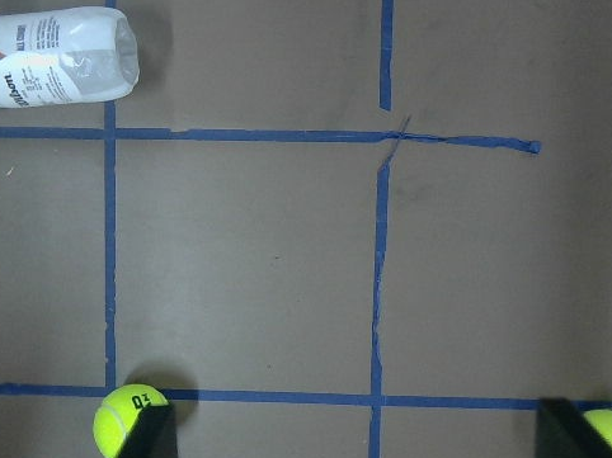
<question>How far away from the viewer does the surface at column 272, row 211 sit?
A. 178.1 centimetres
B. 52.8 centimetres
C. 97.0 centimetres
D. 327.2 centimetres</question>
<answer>B.</answer>
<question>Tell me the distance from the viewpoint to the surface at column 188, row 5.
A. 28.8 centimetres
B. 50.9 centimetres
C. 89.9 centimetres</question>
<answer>B.</answer>
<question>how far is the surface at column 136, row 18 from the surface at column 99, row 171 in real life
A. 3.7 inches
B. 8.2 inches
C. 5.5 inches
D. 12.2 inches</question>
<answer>C.</answer>
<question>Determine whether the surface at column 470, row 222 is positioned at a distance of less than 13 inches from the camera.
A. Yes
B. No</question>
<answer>B.</answer>
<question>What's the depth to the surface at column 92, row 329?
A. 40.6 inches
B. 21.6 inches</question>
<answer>B.</answer>
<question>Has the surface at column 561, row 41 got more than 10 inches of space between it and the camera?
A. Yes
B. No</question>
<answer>A.</answer>
